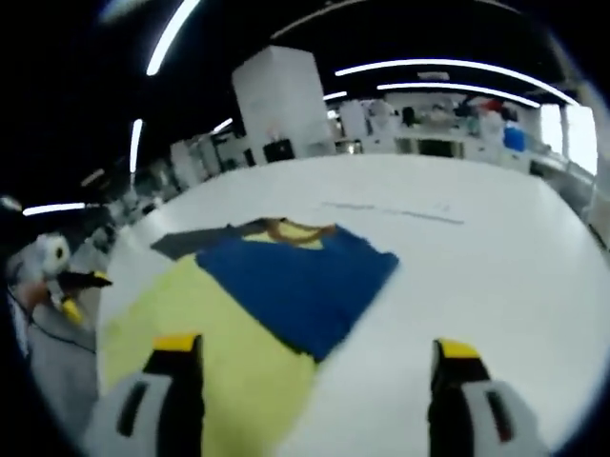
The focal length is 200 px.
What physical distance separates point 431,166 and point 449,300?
2.010ft

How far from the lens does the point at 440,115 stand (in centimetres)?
365.6

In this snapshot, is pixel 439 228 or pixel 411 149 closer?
pixel 439 228

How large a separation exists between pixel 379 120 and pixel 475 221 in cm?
219.1

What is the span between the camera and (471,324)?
0.132 metres

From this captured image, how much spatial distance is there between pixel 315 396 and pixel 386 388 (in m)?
0.054

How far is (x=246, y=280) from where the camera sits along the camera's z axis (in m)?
0.253

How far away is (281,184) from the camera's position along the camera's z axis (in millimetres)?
691

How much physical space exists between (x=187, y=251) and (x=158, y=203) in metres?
1.385

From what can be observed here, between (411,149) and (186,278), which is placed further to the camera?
(411,149)

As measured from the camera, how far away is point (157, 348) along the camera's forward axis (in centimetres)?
6.3

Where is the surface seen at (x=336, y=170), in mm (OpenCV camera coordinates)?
(85, -279, 704)

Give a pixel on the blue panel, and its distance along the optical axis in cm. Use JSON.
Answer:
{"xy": [295, 281], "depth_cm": 23.3}

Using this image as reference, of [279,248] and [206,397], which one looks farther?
[279,248]

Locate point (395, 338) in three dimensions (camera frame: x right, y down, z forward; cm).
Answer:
(7.0, 8.0, 14.9)

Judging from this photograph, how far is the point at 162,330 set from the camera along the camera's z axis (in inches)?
7.58

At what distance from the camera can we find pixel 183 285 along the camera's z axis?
272 millimetres

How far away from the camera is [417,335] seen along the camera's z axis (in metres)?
0.144
